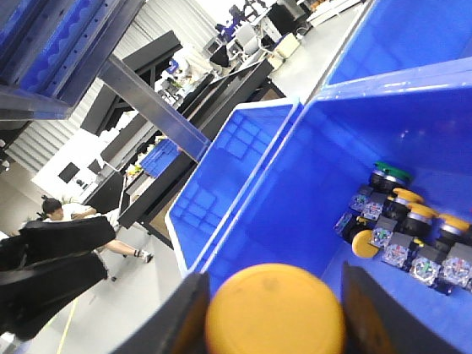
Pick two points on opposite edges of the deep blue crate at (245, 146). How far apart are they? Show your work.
Real size ≈ 31.8 cm
Edge pixels: (177, 251), (275, 100)
Size in the image = √((275 − 177)² + (251 − 100)²) = 180 px
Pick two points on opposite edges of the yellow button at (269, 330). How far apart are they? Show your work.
Real size ≈ 3.4 cm
Edge pixels: (205, 330), (344, 330)
Size in the image = 344 − 205 = 139 px
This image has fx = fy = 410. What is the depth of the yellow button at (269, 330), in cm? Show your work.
Depth = focal length × real size / size in the image = 410 × 3.4 / 139 = 10.0 cm
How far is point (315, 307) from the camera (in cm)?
10.6
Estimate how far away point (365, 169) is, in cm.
60.1
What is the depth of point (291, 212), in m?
0.577
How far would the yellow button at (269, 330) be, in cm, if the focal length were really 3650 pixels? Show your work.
Depth = focal length × real size / size in the image = 3650 × 3.4 / 139 = 89.3 cm
